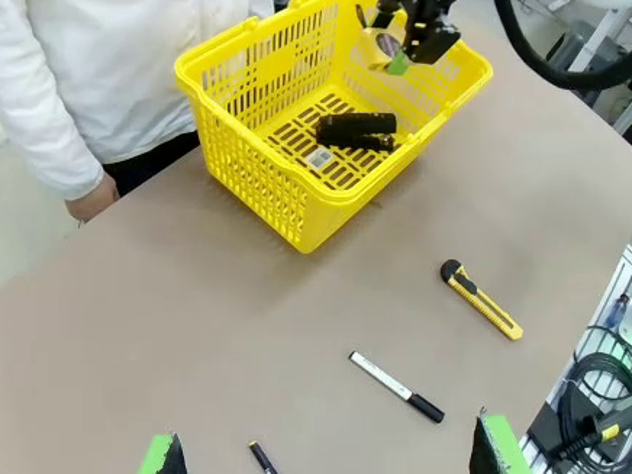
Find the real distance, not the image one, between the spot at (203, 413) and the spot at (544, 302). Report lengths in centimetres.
About 50.0 centimetres, straight-line.
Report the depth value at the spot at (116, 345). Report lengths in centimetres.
About 56.9 centimetres.
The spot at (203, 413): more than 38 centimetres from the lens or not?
yes
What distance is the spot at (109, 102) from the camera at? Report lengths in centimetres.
Depth: 63.1 centimetres.
